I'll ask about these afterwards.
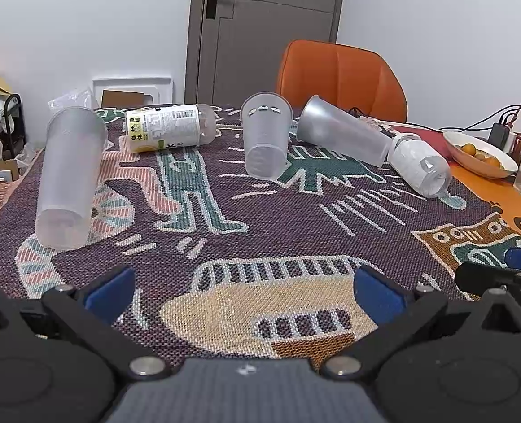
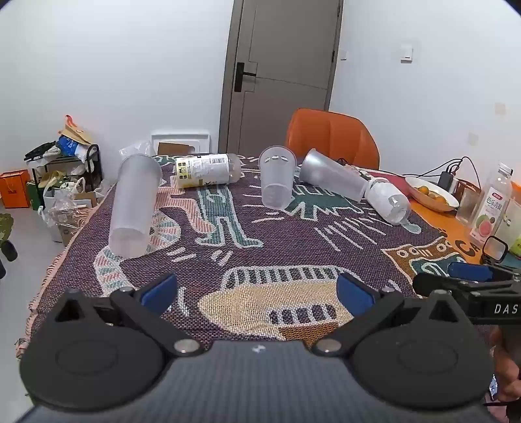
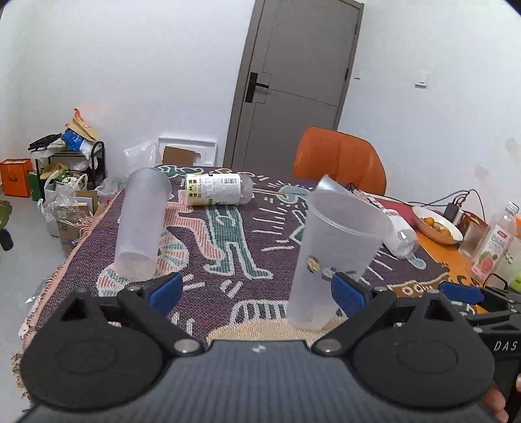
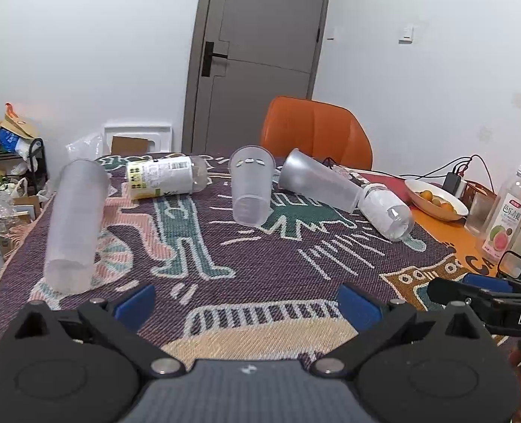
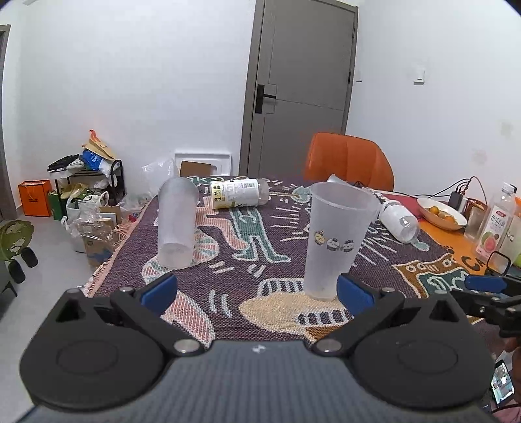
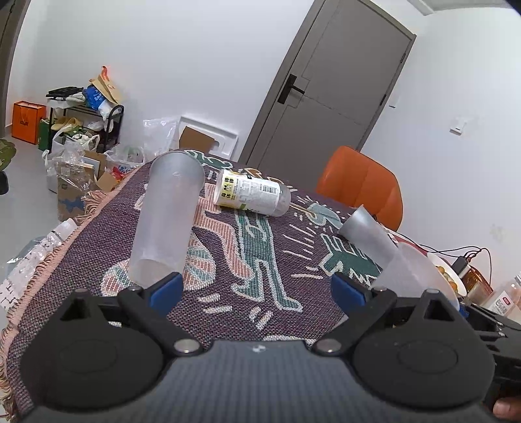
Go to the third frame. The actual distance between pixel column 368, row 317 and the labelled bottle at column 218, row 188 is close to 405 mm.
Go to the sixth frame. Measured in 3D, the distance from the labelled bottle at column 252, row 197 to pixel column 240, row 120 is 1478 mm.
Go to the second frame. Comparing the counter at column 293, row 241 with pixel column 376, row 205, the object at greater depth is pixel column 376, row 205.
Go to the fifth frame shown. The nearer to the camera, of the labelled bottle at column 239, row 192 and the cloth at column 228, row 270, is the cloth.
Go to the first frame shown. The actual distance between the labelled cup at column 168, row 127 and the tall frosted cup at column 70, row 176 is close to 184 mm.
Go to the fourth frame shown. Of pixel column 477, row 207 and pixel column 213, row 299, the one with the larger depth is pixel column 477, row 207.
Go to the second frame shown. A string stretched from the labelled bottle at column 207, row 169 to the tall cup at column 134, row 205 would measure 187 mm.
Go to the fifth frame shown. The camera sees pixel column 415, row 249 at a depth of 470 mm.
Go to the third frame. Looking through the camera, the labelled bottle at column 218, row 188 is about 452 mm away.
